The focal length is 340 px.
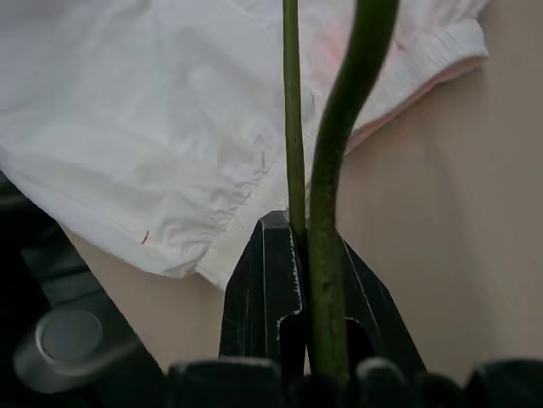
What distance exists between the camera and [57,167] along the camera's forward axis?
0.242 meters

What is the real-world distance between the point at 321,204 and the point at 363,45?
3.1 cm

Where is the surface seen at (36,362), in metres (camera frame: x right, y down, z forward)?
(-0.240, 0.165, 0.343)

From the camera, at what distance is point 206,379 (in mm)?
45

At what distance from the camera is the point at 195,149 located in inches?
9.35

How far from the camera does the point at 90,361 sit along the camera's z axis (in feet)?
1.133

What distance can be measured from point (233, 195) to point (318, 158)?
15.9 centimetres

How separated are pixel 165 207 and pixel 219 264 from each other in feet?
0.177

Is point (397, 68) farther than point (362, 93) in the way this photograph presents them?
Yes

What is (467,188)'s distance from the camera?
0.216 meters

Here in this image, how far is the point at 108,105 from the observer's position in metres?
0.258

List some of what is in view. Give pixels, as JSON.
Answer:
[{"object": "wire", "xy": [334, 127]}]

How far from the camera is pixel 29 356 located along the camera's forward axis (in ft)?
1.128

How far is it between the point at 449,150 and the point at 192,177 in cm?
17.3

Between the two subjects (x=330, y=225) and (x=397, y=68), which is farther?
(x=397, y=68)

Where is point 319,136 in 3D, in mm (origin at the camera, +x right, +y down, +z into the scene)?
(10, -13, 65)

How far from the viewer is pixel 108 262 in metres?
0.236

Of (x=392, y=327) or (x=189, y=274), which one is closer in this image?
(x=392, y=327)
